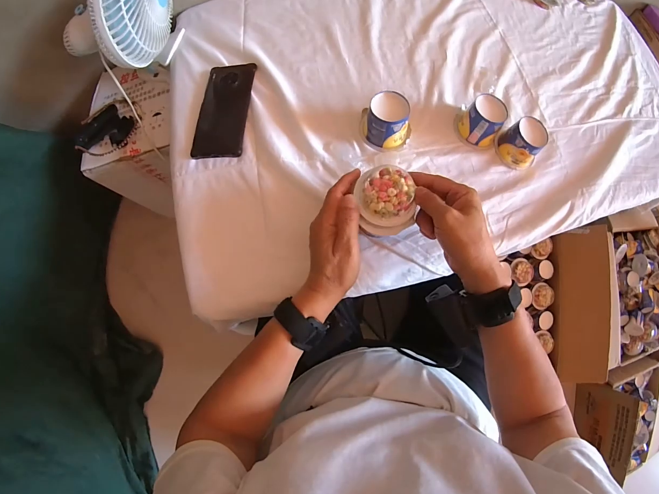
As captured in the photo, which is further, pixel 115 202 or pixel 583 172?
pixel 115 202

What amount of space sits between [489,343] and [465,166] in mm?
238

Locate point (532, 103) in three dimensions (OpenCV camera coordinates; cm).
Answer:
(32.8, -24.1, 43.2)

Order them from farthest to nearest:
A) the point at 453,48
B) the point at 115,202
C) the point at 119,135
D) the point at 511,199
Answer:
1. the point at 115,202
2. the point at 119,135
3. the point at 453,48
4. the point at 511,199

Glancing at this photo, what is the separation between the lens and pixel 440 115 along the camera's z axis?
0.429m

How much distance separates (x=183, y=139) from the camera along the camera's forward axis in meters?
0.430

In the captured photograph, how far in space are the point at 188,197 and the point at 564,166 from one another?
1.831 feet

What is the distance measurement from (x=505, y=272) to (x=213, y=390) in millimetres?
322

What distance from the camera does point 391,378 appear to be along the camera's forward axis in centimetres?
37.1

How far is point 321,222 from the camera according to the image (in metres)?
0.334

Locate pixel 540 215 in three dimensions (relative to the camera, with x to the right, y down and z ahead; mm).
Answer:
(294, -46, 393)

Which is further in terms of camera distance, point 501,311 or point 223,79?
point 223,79

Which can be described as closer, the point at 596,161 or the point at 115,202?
the point at 596,161

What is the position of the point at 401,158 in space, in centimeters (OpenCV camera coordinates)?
(9.2, -11.4, 40.9)

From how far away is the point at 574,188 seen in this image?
0.402m

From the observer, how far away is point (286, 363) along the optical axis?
12.95 inches

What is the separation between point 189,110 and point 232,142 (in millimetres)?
110

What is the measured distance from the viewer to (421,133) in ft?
1.387

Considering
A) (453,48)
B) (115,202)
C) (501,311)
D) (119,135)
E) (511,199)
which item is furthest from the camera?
(115,202)

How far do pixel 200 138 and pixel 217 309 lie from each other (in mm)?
236

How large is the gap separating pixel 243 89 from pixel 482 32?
43.0 cm

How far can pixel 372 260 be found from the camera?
39.1 centimetres

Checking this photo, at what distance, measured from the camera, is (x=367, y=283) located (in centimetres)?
39.8
